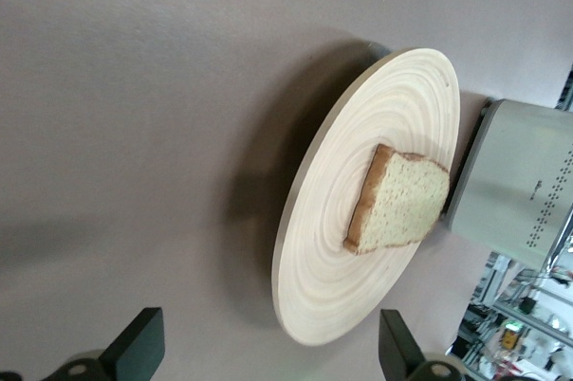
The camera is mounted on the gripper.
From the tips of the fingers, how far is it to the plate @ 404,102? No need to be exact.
Around 25 centimetres
